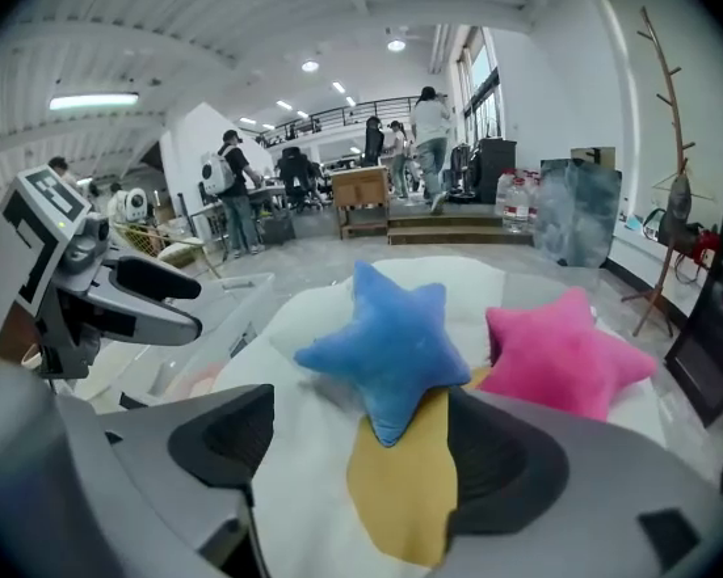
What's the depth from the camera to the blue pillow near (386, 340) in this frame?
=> 0.3m
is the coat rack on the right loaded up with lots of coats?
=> No, the wooden rack is mostly bare.
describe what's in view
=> A gripper's jaws are in front of a blue and a pink star-shaped pillow on a white and yellow surface, with another robot gripper at left and people in a large open workspace behind.
